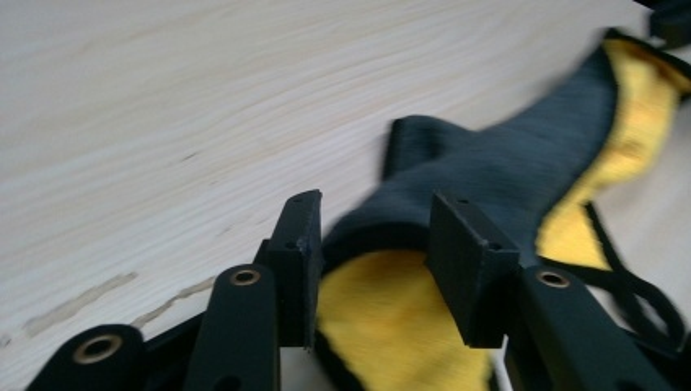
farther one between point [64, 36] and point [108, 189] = point [64, 36]
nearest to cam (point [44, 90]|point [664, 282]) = point [664, 282]
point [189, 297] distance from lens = 6.6 in
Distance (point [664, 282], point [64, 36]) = 17.6 in
